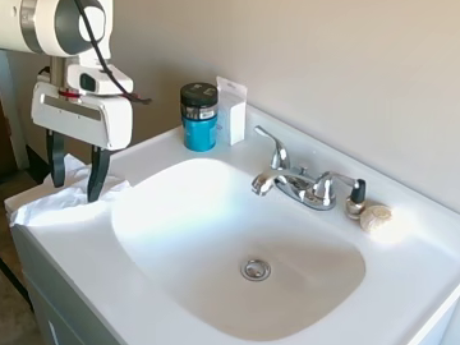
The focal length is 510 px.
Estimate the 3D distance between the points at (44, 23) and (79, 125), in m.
0.183
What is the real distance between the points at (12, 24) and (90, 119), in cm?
17.1
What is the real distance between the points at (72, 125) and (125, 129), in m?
0.095
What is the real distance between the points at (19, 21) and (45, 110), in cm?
20.7
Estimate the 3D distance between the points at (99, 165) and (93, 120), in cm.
7.1
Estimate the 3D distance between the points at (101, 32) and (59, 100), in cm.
15.3
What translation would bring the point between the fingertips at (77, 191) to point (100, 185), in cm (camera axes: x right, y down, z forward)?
4.5, -1.0, -3.0
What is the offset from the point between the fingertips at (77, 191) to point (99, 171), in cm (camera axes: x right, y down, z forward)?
4.8, -3.2, -4.5
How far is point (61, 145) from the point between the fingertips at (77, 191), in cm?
7.9
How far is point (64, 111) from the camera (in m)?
0.780
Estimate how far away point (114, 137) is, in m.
0.725
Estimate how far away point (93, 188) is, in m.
0.782
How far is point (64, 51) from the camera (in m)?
0.648
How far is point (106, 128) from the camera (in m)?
0.724
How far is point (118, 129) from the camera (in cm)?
72.9
